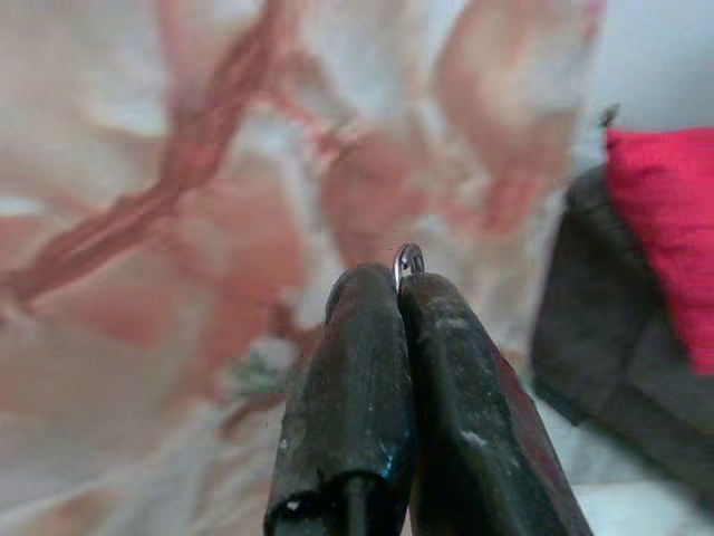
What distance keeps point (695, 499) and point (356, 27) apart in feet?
3.703

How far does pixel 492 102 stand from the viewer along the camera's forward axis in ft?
0.553

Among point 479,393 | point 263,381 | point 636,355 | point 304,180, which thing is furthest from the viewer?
point 636,355

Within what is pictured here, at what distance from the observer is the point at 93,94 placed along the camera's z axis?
9.4 centimetres

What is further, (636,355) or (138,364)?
(636,355)

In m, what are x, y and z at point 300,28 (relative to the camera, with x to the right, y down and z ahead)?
(-0.014, -0.059, 0.115)

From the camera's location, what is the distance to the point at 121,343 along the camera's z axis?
0.391 feet

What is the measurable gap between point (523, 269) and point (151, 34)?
196mm

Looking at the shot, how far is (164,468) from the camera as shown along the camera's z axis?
145 mm

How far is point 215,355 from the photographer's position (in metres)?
0.139

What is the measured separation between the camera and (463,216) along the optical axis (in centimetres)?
18.6

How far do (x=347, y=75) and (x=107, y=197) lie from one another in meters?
0.071

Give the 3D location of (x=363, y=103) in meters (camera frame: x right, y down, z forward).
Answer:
(0.002, -0.047, 0.136)

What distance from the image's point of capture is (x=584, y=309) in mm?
837

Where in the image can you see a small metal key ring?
(408, 259)

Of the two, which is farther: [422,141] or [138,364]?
[422,141]

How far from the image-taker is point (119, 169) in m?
0.103
